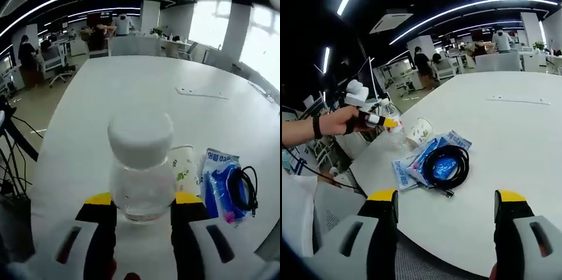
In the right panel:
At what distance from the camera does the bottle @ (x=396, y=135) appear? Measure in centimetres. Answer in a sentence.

The distance from the camera to the bottle @ (x=396, y=135) is 40.0 cm.

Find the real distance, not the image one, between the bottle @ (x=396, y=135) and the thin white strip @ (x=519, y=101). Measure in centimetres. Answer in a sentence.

The bottle @ (x=396, y=135) and the thin white strip @ (x=519, y=101) are 49.6 cm apart.

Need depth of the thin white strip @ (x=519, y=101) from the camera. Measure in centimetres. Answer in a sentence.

From the viewpoint of this photo, the thin white strip @ (x=519, y=101) is 36.8 cm away.

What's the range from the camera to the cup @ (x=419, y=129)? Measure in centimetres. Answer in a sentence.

The cup @ (x=419, y=129) has a depth from the camera of 38.4 cm.

